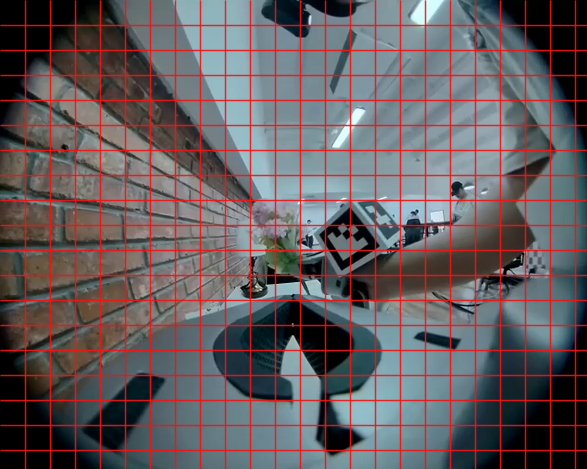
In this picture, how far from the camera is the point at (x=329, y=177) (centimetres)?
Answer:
343
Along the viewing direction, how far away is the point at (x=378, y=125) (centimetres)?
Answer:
234
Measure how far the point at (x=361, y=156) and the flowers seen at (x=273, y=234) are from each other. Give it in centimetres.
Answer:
425
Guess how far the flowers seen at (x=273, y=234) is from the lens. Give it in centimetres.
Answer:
24
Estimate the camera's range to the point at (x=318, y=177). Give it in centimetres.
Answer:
343
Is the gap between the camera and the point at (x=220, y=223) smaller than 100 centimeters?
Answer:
yes
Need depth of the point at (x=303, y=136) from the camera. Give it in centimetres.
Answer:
247
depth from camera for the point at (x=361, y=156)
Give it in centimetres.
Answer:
336
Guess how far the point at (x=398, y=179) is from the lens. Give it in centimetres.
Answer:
348
